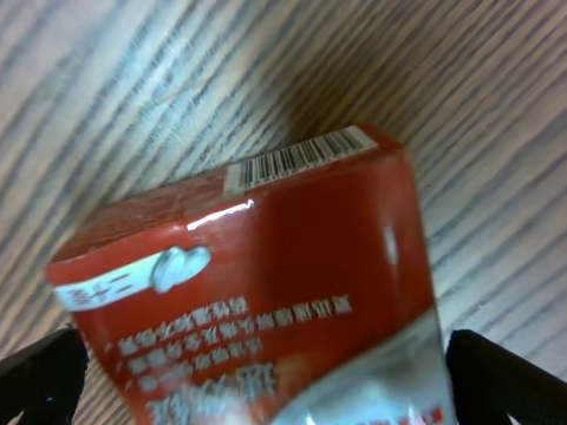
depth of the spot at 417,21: 0.087 m
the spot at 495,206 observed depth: 0.103 m
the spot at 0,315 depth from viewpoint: 0.106 m
